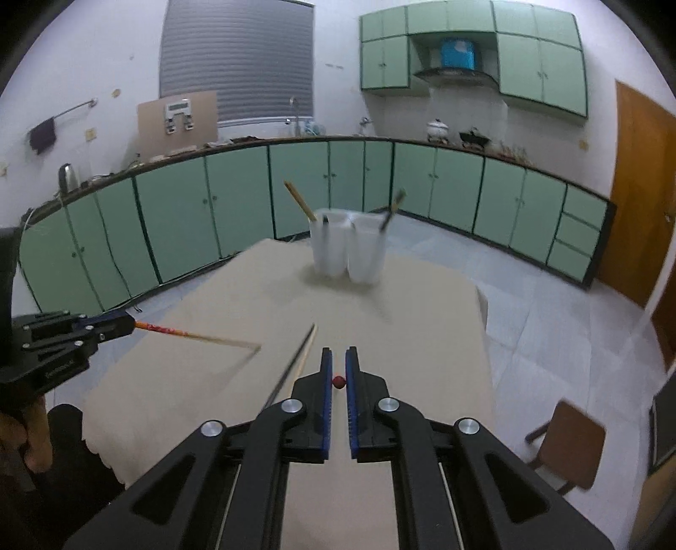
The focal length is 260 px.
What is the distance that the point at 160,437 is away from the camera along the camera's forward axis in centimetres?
23.2

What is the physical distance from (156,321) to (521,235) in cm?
262.9

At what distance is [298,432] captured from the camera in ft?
0.223

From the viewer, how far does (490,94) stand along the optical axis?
1.687 meters

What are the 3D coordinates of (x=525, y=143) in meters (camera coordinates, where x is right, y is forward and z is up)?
(1.777, 1.688, 1.370)

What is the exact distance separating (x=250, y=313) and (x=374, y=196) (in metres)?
2.216

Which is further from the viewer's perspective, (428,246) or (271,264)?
(428,246)

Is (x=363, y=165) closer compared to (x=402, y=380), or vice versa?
(x=402, y=380)

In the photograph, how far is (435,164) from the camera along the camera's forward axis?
2.053 m

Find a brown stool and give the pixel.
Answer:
[568,444]

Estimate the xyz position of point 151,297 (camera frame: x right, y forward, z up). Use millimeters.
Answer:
(-1176, 1323, -55)

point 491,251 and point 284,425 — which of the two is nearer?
point 284,425

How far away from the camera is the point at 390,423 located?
7.0cm

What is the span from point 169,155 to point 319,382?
5.678ft

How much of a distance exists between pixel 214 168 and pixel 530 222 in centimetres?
230.4

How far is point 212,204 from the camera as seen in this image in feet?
4.589

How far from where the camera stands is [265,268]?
0.579 metres

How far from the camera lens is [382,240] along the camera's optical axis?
18.16 inches
